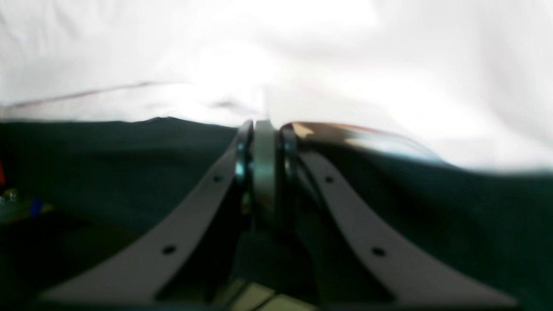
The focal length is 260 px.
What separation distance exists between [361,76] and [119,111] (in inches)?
9.05

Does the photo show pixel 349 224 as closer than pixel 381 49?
Yes

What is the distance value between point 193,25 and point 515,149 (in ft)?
0.677

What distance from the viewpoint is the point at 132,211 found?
30.2cm

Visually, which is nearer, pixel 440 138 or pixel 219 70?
pixel 440 138

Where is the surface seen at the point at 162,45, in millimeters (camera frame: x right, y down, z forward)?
(-91, -88, 205)

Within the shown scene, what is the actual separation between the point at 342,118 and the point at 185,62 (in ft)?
0.425

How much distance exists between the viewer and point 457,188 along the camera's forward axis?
137 millimetres

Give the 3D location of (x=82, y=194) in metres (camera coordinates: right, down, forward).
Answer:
(-0.270, 0.054, 0.352)

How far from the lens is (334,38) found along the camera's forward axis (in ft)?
0.478

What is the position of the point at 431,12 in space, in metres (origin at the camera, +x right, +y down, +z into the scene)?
(0.074, -0.068, 0.124)

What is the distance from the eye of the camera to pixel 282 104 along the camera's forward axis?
0.157 metres

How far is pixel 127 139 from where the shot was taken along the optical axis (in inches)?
10.52

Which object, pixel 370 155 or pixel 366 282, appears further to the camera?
pixel 370 155

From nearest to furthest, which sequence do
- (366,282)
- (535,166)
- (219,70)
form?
(366,282) < (535,166) < (219,70)

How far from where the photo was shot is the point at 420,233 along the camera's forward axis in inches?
5.73

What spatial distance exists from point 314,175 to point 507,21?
0.362 feet

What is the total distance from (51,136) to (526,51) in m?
0.484

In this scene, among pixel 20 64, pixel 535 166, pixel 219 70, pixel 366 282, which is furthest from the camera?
pixel 20 64

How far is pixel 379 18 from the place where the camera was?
0.440 ft

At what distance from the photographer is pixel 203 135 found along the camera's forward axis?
21.6 cm

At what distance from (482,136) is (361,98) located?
6.1cm

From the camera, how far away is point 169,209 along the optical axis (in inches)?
10.37
